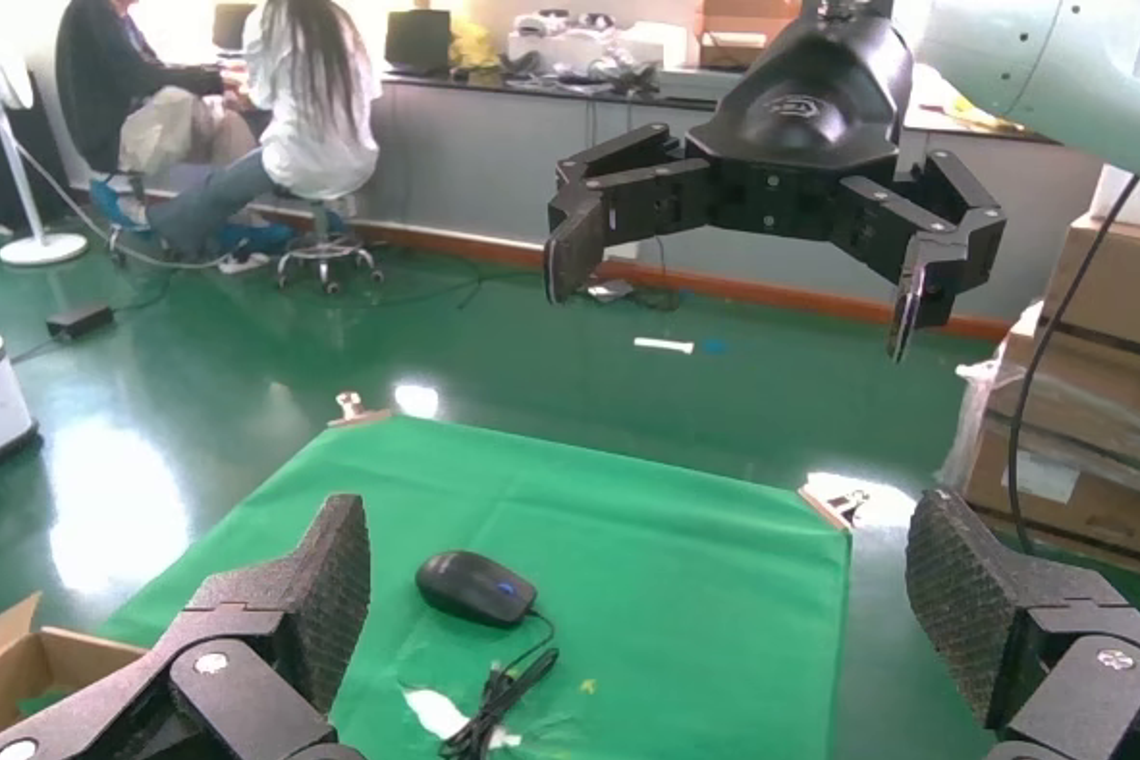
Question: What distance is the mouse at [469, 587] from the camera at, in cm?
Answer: The camera is 68.4 cm from the mouse at [469, 587].

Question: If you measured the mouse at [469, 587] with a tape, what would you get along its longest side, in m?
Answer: About 0.096 m.

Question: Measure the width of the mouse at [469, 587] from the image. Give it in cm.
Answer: The mouse at [469, 587]: about 5.2 cm.

